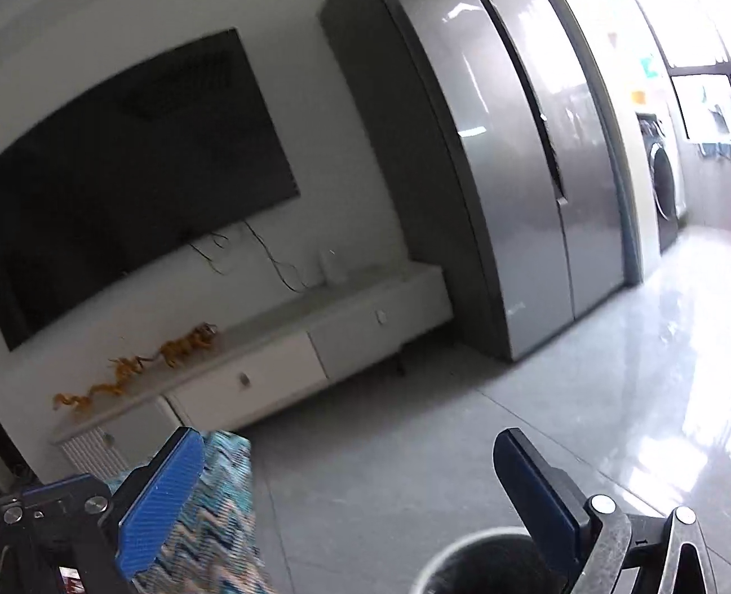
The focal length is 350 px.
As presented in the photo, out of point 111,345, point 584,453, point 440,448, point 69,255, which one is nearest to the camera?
point 584,453

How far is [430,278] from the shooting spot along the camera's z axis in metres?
1.375

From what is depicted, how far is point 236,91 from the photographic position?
3.888 feet

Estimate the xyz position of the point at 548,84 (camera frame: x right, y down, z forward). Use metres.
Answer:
(0.729, -0.864, 1.053)

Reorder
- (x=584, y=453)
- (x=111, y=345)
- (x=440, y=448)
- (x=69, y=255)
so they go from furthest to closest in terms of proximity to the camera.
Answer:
(x=111, y=345) → (x=69, y=255) → (x=440, y=448) → (x=584, y=453)

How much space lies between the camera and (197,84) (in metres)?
1.120

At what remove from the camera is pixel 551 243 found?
3.799 feet

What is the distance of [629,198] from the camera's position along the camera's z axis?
127.2 centimetres

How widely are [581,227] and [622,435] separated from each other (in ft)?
2.779

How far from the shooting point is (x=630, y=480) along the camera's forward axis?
1.888ft

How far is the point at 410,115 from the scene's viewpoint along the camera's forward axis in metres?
1.123

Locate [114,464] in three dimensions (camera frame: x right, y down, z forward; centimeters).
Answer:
(-102.5, 65.8, 101.5)

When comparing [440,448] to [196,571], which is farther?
[440,448]

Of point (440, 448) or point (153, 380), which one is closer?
point (440, 448)

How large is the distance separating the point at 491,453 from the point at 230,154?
140.1cm

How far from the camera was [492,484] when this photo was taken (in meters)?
0.759

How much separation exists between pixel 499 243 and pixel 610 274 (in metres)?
0.778

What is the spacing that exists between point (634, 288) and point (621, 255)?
0.620 feet

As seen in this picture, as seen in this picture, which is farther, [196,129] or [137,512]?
[196,129]

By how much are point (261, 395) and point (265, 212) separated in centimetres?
74.8

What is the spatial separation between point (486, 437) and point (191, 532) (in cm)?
84.8

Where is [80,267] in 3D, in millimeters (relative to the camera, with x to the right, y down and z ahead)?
(-1166, -158, 1076)

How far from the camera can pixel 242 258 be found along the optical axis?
4.572 ft
